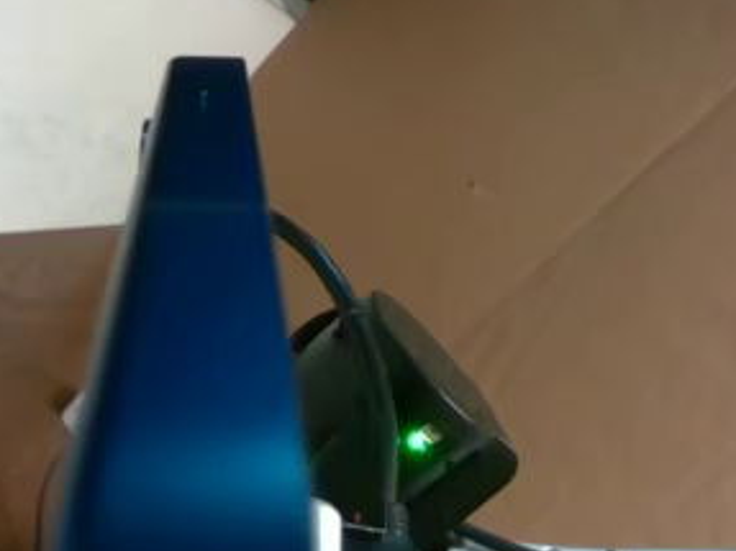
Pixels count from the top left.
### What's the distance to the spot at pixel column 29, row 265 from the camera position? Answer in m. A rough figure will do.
roughly 0.83 m

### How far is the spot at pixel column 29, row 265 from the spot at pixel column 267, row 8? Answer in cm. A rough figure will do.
roughly 39 cm

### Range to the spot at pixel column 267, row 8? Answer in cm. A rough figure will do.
roughly 94 cm

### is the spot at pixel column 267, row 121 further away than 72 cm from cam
yes

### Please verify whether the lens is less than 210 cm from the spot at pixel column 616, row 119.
yes

